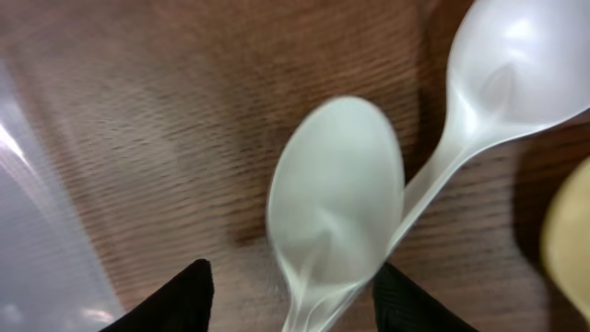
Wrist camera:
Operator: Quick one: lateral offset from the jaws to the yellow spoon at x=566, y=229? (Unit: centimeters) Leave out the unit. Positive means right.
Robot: +6.9
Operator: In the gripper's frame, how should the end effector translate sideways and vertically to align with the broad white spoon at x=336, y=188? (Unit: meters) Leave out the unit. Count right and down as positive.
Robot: (+0.014, -0.027)
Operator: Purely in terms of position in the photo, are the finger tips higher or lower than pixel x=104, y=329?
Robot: higher
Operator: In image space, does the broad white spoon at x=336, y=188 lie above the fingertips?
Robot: yes
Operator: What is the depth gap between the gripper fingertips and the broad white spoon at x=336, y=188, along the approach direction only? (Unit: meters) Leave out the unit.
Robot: 0.007
